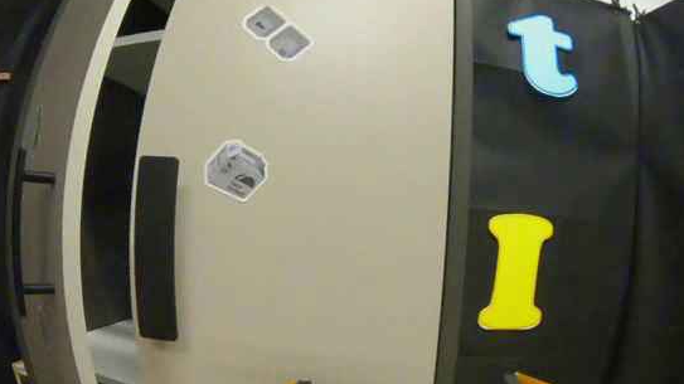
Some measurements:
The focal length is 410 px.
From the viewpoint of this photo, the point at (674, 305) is 25.7 in away.
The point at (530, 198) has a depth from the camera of 33.6 in.
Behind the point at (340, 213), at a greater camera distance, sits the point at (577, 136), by 23.1 in.
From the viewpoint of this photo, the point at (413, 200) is 10.4 in away.
